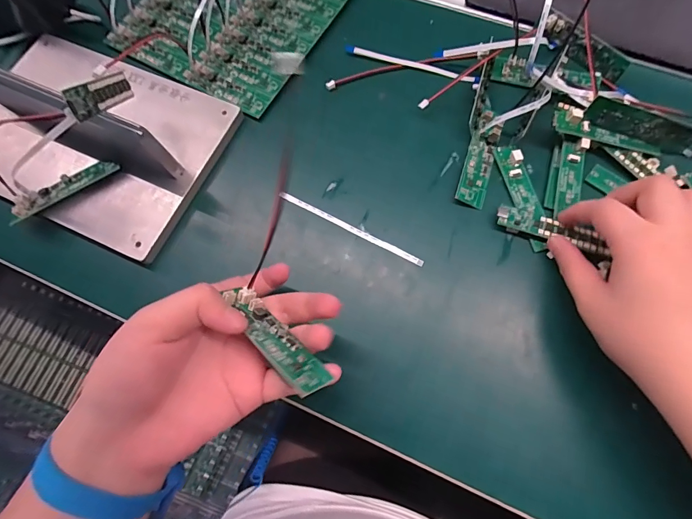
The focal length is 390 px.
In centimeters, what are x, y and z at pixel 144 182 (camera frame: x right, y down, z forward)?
(-14.7, -5.7, 29.6)

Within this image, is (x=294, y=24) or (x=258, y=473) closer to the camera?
(x=294, y=24)

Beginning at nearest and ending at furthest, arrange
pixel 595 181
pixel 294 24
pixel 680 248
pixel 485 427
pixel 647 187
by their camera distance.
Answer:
pixel 680 248 < pixel 647 187 < pixel 485 427 < pixel 595 181 < pixel 294 24

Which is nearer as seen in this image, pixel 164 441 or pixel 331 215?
pixel 164 441

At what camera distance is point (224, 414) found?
21.2 cm

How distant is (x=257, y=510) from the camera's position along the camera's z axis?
1.235ft

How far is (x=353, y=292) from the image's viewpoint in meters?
0.268

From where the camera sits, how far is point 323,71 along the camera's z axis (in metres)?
0.323

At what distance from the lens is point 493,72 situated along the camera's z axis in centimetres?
30.5

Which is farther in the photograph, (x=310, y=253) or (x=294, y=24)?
(x=294, y=24)

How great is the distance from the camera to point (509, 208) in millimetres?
269

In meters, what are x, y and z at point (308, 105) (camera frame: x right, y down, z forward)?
(-0.030, -0.125, 0.318)

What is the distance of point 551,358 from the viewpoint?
0.800 ft

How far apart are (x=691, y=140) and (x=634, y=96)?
0.054 meters

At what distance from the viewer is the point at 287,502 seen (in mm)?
372

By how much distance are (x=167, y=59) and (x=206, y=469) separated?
511mm

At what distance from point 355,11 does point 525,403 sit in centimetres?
34.1

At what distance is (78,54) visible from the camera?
33.4cm

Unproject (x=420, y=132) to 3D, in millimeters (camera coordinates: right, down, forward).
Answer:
(60, -101, 304)

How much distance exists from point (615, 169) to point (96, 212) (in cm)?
38.4

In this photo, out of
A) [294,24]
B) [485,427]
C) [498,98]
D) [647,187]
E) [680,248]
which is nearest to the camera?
[680,248]

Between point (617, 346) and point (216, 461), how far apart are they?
0.539m

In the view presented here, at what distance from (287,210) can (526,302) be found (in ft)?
0.589
